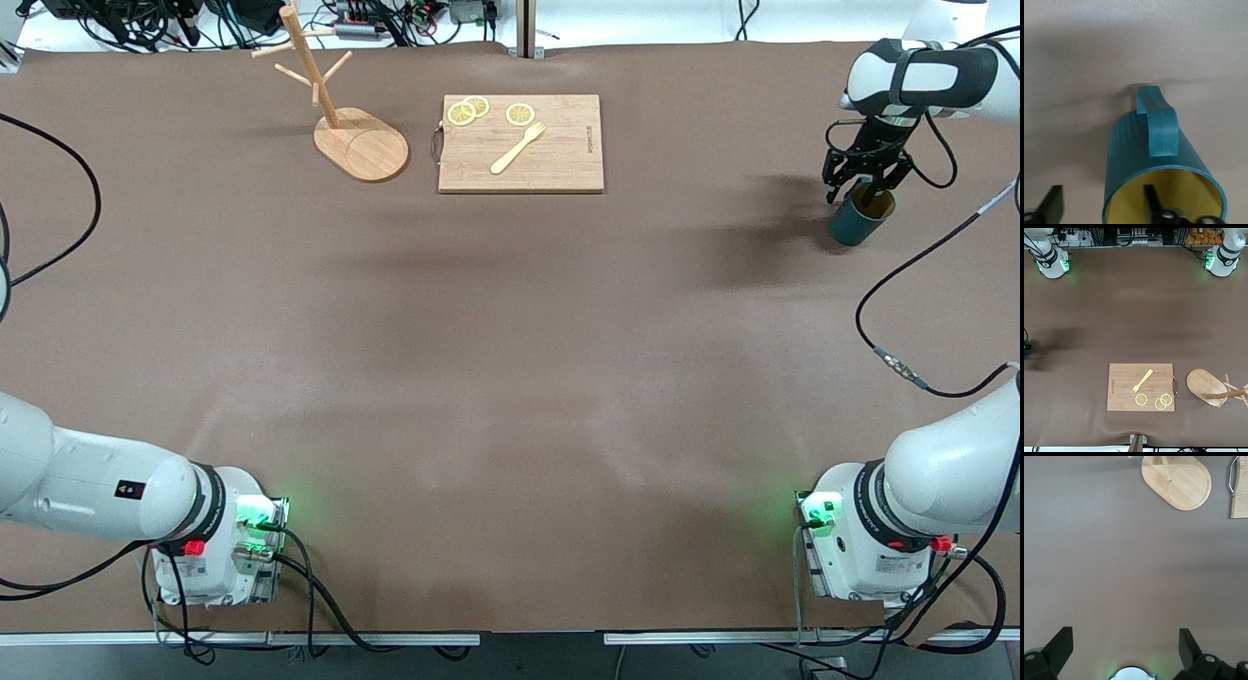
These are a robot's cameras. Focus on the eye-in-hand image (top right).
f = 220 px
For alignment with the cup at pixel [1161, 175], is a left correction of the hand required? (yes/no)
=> no
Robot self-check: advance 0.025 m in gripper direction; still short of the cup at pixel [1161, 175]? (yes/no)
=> yes
